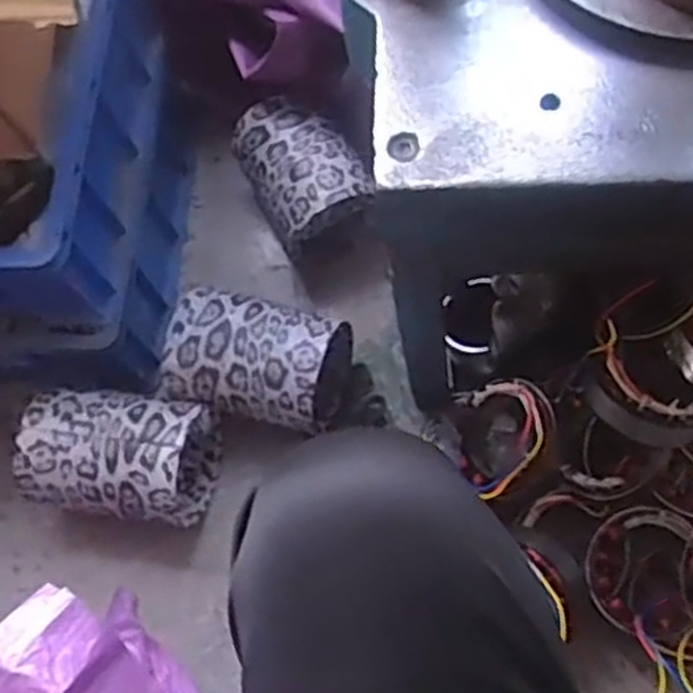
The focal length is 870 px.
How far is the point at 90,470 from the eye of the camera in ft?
2.835

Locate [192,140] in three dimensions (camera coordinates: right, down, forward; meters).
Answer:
(-0.190, -0.258, 1.118)

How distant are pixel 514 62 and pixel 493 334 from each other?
0.332 meters

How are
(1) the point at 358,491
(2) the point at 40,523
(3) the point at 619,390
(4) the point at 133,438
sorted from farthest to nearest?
(2) the point at 40,523 → (4) the point at 133,438 → (3) the point at 619,390 → (1) the point at 358,491

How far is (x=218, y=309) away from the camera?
0.908 m

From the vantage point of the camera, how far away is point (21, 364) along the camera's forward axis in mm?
930

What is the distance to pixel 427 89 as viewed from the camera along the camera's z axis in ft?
1.913

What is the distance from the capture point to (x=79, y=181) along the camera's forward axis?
0.805m

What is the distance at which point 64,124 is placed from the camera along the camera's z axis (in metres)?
0.811

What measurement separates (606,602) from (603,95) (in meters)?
0.468

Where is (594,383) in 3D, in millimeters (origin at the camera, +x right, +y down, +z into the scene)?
(228, 34, 783)

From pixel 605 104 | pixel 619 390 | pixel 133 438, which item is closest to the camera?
pixel 605 104

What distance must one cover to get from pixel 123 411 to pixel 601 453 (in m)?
0.472

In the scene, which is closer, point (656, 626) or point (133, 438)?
point (656, 626)

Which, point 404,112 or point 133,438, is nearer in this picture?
point 404,112

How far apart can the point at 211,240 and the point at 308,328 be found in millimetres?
257

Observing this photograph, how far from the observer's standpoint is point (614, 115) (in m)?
0.561

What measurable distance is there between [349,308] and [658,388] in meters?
0.384

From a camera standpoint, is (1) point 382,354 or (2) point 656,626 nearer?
(2) point 656,626

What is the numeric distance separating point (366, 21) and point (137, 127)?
416mm

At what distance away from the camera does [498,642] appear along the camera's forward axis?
0.422 metres

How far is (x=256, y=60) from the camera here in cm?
98.2

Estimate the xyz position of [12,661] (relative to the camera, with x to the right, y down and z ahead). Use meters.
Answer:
(-0.206, 0.197, 0.580)
